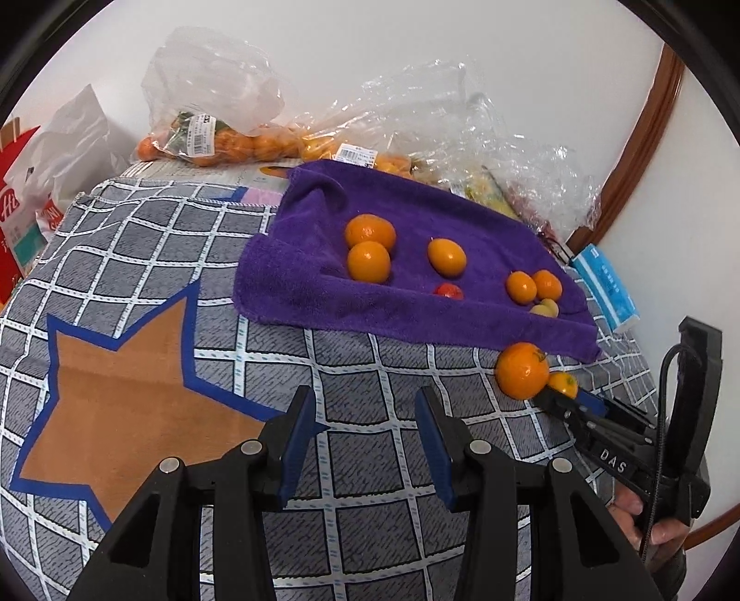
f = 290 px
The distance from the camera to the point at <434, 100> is thirty-two centimetres.
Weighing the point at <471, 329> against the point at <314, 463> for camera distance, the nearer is the point at <314, 463>.
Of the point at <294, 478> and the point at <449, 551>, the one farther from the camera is the point at <449, 551>.
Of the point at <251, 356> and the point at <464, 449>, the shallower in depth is the point at <464, 449>.
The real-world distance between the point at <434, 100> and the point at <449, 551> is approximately fifty centimetres.
